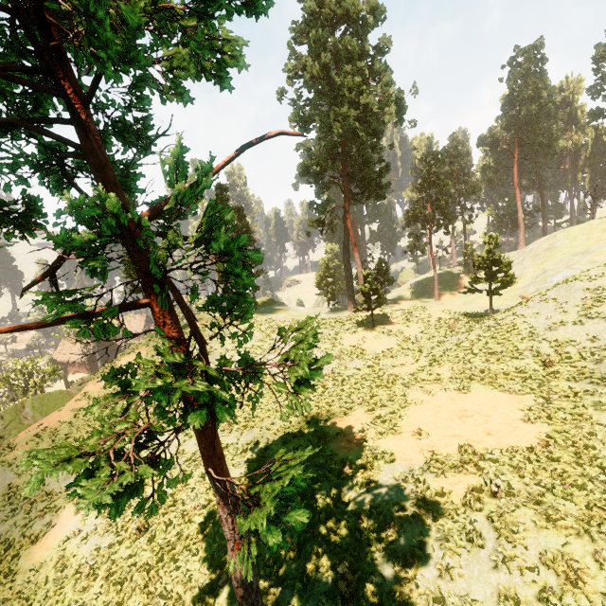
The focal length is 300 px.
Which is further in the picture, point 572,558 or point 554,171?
point 554,171

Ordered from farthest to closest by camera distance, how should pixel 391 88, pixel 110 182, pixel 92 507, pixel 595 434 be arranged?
1. pixel 391 88
2. pixel 595 434
3. pixel 110 182
4. pixel 92 507

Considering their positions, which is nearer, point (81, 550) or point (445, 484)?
point (445, 484)

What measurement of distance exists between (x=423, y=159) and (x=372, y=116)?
19.7 meters

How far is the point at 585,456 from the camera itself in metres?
10.6

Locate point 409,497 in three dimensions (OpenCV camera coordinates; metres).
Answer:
(3.82, 6.97, 10.86)

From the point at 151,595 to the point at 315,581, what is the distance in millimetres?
6228

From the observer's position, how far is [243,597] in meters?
7.68

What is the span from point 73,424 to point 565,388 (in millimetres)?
31626

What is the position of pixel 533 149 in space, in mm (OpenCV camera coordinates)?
(41970, -28009, 55156)

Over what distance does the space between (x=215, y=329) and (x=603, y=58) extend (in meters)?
71.3

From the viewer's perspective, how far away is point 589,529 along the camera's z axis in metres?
7.70

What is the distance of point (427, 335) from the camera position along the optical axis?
89.2ft

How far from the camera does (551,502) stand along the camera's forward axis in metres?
8.84

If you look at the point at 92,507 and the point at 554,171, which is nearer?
the point at 92,507

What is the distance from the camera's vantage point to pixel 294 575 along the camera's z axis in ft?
32.8

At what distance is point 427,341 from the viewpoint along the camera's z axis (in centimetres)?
2572

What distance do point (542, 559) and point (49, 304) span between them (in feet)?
38.5

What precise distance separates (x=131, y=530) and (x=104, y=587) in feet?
6.77

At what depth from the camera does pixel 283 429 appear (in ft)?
55.4

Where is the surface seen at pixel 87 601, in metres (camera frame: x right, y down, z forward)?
(-8.28, 11.48, 11.65)

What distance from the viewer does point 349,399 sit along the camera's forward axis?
19.2 metres

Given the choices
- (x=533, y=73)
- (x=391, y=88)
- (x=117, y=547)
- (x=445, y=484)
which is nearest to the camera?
(x=445, y=484)
